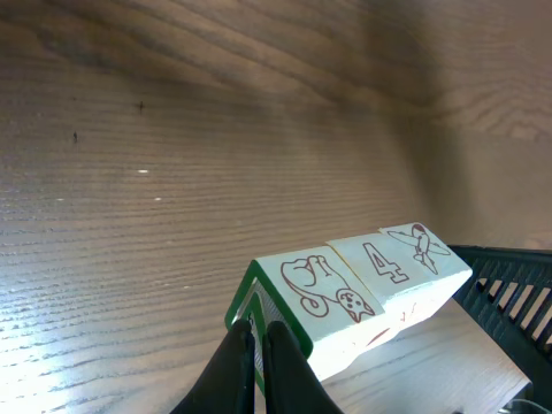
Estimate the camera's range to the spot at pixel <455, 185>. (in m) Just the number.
0.443
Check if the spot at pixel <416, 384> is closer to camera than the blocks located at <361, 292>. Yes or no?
no
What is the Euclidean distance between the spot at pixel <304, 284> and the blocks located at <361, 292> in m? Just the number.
0.018
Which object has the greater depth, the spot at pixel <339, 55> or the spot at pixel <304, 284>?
spot at pixel <339, 55>
